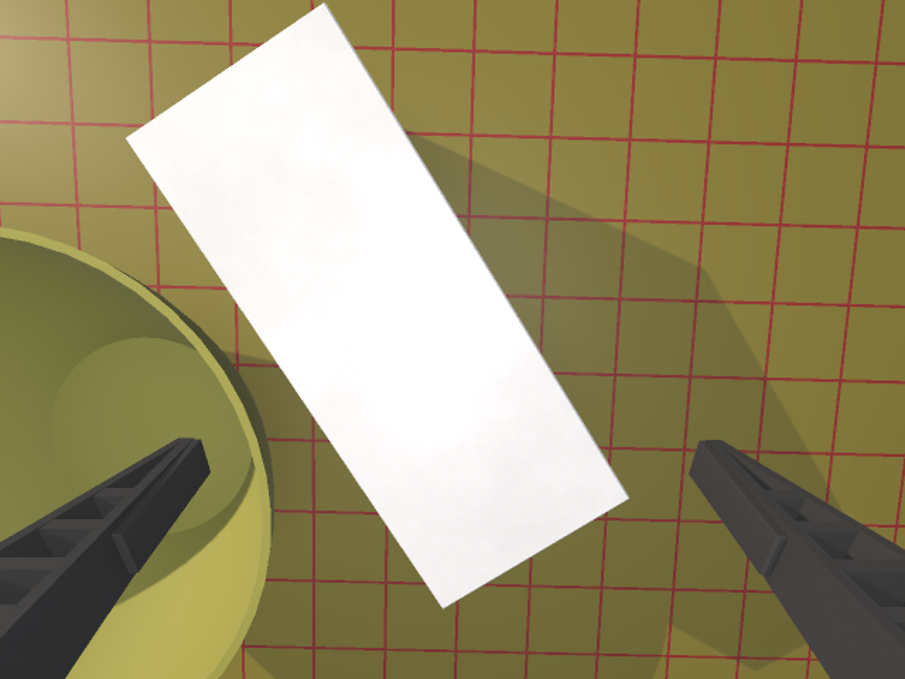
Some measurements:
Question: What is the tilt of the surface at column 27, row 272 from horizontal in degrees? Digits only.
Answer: 64

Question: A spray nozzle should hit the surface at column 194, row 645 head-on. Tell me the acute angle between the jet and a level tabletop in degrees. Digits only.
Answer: 24

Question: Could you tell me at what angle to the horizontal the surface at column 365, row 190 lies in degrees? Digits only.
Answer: 0

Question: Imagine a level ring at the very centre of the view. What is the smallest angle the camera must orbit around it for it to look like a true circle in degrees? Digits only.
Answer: 5

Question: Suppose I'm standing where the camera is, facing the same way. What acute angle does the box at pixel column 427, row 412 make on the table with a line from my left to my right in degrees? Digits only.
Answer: 58

